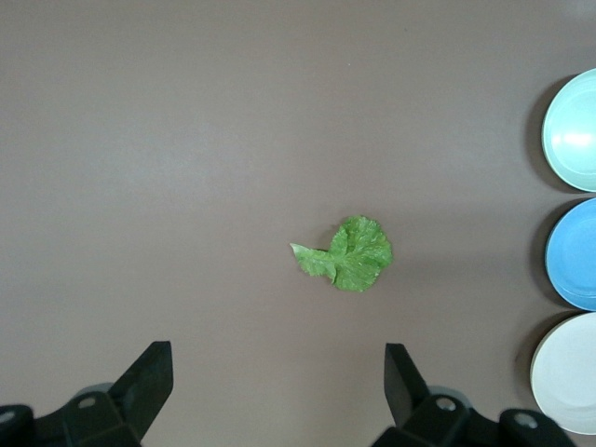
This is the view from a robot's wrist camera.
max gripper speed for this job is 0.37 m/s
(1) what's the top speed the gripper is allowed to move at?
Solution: 0.37 m/s
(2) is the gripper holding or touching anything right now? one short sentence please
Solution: no, the gripper isn't holding or touching anything.
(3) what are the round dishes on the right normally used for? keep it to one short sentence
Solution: they're normally used for serving or holding food.
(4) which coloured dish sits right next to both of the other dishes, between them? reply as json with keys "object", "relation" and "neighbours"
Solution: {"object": "blue dish", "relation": "next to", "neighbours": ["light teal dish", "white dish"]}
(5) I need to know: is pixel [508, 424] over 50 millimetres from the camera? (Y/N)
Solution: Y.
